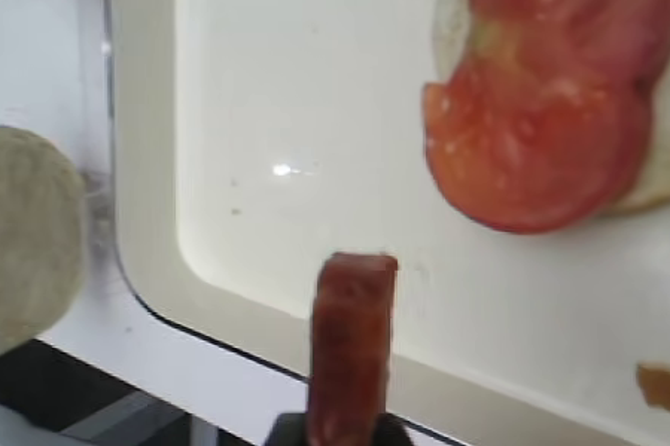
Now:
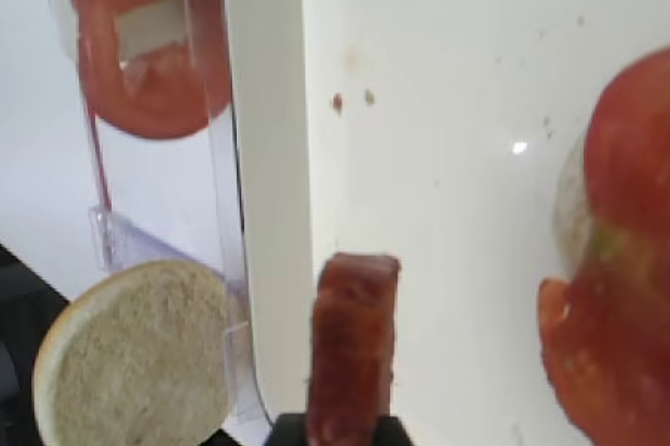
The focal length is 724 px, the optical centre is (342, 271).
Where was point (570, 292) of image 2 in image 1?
[448, 89]
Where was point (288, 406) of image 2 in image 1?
[148, 275]
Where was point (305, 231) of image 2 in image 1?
[172, 94]
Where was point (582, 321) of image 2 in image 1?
[459, 109]
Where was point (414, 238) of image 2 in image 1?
[291, 85]
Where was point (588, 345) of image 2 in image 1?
[464, 128]
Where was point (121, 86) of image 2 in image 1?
out of view
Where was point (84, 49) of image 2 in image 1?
out of view
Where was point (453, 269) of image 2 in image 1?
[329, 109]
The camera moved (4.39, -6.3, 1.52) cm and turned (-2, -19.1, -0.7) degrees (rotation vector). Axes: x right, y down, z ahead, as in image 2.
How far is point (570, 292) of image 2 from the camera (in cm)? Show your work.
Match in image 1: (448, 89)
Lens distortion: small
Corrected for the turn = (448, 89) rotated by (2, 19.1, 0.7) degrees = (723, 42)
Parallax in y = 42 − 292 = -250 px
Pixels from centre = 42 − 271 = -229 px
Depth = (focal length × move down − pixels from centre × move ahead) ÷ parallax = (724 × (-6.3) − (-229) × 1.52) ÷ (-250) = (-4561.2 − (-348.08)) ÷ (-250) = -4213.12 ÷ (-250) = 16.9 cm
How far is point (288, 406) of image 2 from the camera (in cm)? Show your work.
Match in image 1: (148, 275)
Lens distortion: small
Corrected for the turn = (148, 275) rotated by (2, 19.1, 0.7) degrees = (394, 249)
Parallax in y = 249 − 406 = -157 px
Pixels from centre = 249 − 271 = -22 px
Depth = (focal length × move down − pixels from centre × move ahead) ÷ parallax = (724 × (-6.3) − (-22) × 1.52) ÷ (-157) = (-4561.2 − (-33.44)) ÷ (-157) = -4527.76 ÷ (-157) = 28.8 cm
